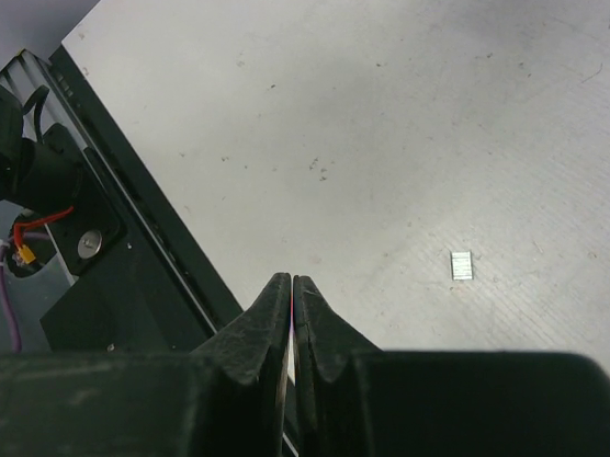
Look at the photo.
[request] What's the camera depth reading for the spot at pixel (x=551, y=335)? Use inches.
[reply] 9.7 inches
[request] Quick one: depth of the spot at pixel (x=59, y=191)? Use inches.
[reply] 16.3 inches
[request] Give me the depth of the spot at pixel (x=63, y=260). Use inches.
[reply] 16.6 inches
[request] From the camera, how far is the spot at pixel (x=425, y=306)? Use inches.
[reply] 11.0 inches
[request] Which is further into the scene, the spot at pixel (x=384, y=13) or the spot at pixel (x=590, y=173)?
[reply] The spot at pixel (x=384, y=13)
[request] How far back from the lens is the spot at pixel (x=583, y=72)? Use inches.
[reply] 11.4 inches
